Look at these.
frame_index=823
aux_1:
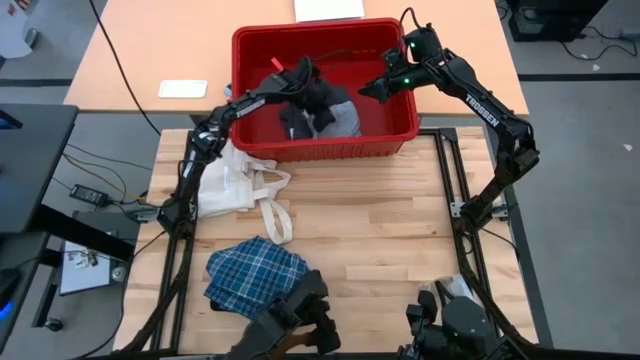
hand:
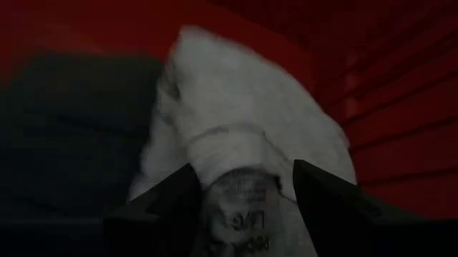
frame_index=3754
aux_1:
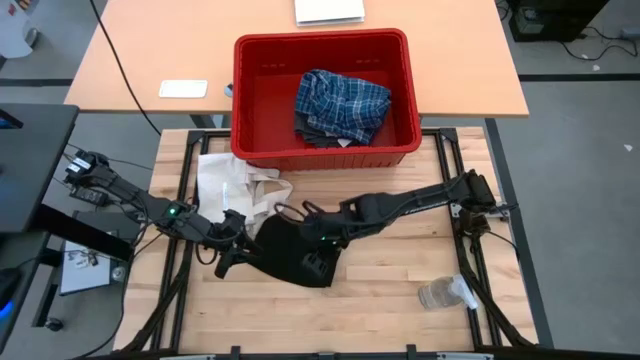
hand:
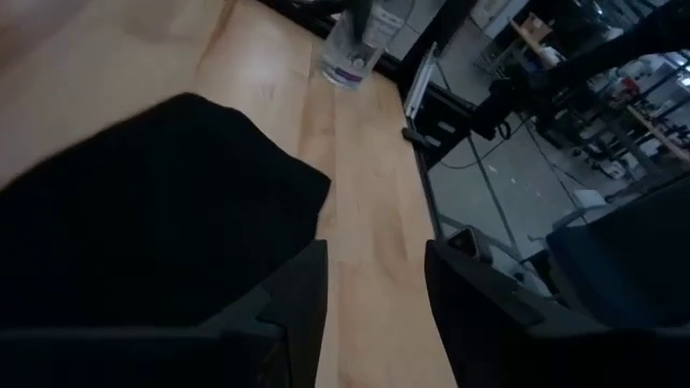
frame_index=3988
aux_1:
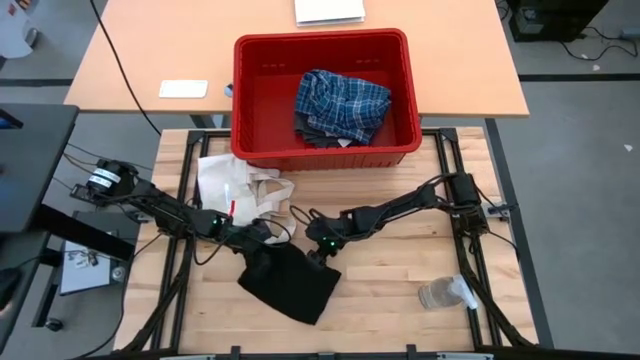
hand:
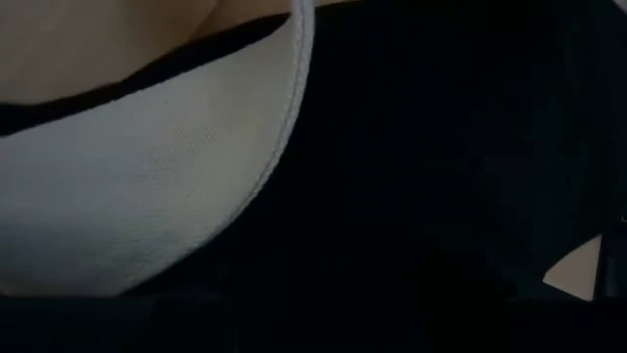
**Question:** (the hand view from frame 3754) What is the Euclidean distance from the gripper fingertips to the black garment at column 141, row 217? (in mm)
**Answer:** 219

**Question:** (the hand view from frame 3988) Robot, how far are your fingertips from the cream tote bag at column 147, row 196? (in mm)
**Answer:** 63

